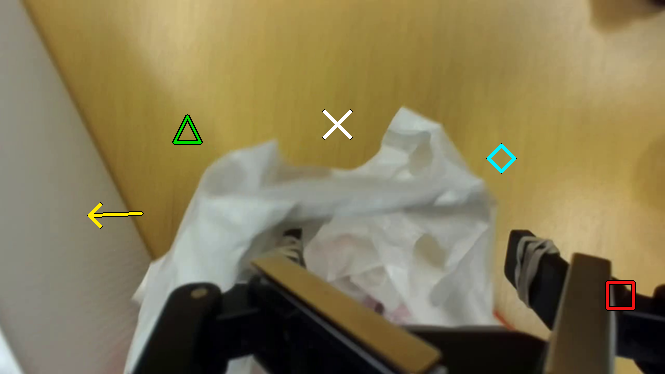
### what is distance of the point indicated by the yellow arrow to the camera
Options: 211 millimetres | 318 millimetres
318 millimetres

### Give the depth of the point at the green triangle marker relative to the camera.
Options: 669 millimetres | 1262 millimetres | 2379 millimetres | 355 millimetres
355 millimetres

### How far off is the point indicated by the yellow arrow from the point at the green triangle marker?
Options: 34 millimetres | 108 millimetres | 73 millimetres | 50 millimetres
108 millimetres

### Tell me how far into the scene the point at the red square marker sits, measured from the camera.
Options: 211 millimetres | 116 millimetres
116 millimetres

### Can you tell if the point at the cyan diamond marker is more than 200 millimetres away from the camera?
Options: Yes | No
Yes

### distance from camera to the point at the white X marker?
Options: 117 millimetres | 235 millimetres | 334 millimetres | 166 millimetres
334 millimetres

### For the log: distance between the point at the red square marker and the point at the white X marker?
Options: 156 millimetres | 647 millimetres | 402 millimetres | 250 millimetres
250 millimetres

